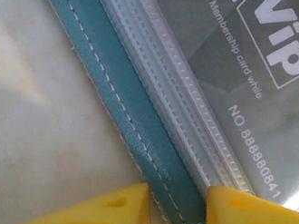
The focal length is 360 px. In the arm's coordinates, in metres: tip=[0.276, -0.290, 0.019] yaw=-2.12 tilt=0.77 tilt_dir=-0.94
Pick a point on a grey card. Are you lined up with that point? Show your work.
Grey card: pixel (255, 34)
Going straight down, the gripper lands at: (179, 203)
Error right in the picture: about 0.018 m
Error up in the picture: about 0.045 m
Picture right, in the arm's axes = (cos(yaw), sin(yaw)) = (cos(-2.12), sin(-2.12)) = (-0.522, -0.853)
Picture up, in the arm's axes = (-sin(yaw), cos(yaw)) = (0.853, -0.522)
Move = error right * picture right + error up * picture up = 0.018 * (-0.522, -0.853) + 0.045 * (0.853, -0.522) = (0.029, -0.039) m
Target = tip + move = (0.276, -0.290) + (0.029, -0.039) = (0.305, -0.329) m
Length of the move = sqrt(0.029^2 + (-0.039)^2) = 0.049 m
Lined up (within 0.02 m)? 0.049 >= 0.02, so no
